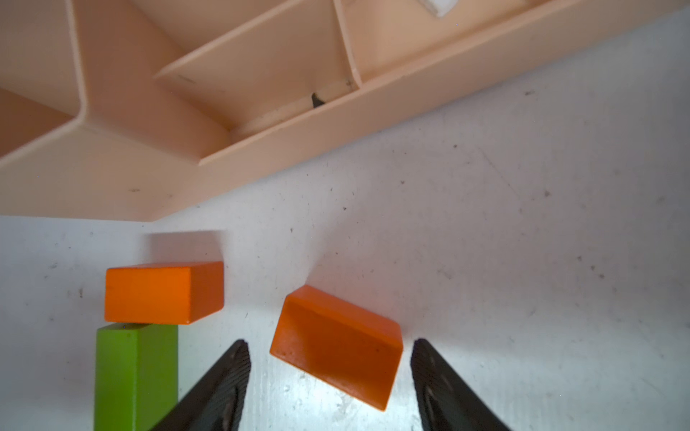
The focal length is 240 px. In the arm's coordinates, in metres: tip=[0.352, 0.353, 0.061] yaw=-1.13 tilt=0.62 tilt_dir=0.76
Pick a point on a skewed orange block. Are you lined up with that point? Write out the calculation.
Skewed orange block: at (339, 342)
Where the gripper would land, going straight down: (345, 333)
Error right in the image ≈ -0.003 m
Error up in the image ≈ -0.003 m
Image right, in the arm's axes = (cos(yaw), sin(yaw)) = (cos(-1.13), sin(-1.13)) = (0.427, -0.904)
Image up, in the arm's axes = (-sin(yaw), cos(yaw)) = (0.904, 0.427)
Move = error right * image right + error up * image up = -0.003 * (0.427, -0.904) + (-0.003) * (0.904, 0.427) = (-0.004, 0.001) m
Target = tip + move = (0.352, 0.353) + (-0.004, 0.001) = (0.348, 0.354) m
Length of the move = sqrt((-0.004)^2 + 0.001^2) = 0.004 m
Lined up (within 0.02 m)? 0.004 < 0.02, so yes
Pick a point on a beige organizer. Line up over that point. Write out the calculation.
Beige organizer: at (156, 106)
Where the gripper would land, going straight down: (345, 333)
Error right in the image ≈ -0.071 m
Error up in the image ≈ 0.092 m
Image right, in the arm's axes = (cos(yaw), sin(yaw)) = (cos(-1.13), sin(-1.13)) = (0.427, -0.904)
Image up, in the arm's axes = (-sin(yaw), cos(yaw)) = (0.904, 0.427)
Move = error right * image right + error up * image up = -0.071 * (0.427, -0.904) + 0.092 * (0.904, 0.427) = (0.053, 0.103) m
Target = tip + move = (0.352, 0.353) + (0.053, 0.103) = (0.405, 0.456) m
Length of the move = sqrt(0.053^2 + 0.103^2) = 0.116 m
Already lined up (within 0.02 m)? 0.116 >= 0.02, so no
